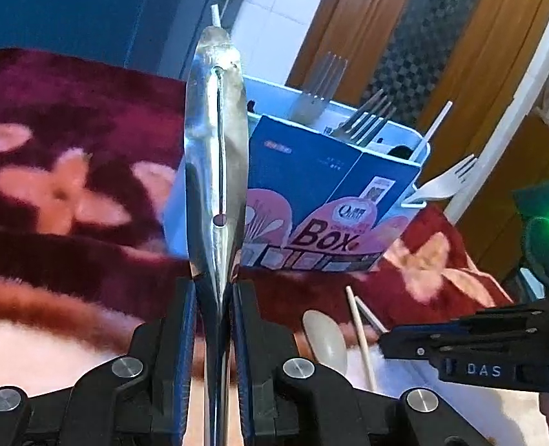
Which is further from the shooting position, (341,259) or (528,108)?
(528,108)

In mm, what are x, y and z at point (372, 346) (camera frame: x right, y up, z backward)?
(70, -86, -264)

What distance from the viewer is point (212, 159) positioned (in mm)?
124

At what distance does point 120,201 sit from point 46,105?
144 millimetres

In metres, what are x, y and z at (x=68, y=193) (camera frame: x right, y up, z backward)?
(-0.147, 0.019, -0.259)

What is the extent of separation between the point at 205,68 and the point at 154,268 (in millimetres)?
143

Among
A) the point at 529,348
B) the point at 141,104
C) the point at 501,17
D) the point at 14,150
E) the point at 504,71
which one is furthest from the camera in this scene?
the point at 504,71

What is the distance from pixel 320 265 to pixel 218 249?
194 millimetres

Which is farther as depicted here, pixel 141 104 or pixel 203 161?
pixel 141 104

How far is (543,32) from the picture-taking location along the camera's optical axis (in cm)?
120.4

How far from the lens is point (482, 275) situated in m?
0.436

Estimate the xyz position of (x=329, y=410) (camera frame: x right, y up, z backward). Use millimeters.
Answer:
(11, -36, -71)

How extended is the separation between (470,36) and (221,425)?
1.629 metres

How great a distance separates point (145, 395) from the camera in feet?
0.245

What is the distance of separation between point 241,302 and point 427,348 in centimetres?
16.4

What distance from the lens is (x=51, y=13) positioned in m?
0.525

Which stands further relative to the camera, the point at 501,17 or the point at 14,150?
the point at 501,17

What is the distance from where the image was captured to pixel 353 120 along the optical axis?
0.292m

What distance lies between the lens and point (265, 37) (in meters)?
1.498

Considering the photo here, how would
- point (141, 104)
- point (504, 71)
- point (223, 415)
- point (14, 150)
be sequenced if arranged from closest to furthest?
point (223, 415), point (14, 150), point (141, 104), point (504, 71)

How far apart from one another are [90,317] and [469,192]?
1.651 m

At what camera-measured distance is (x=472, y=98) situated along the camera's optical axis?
1422mm

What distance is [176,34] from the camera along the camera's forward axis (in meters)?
1.042
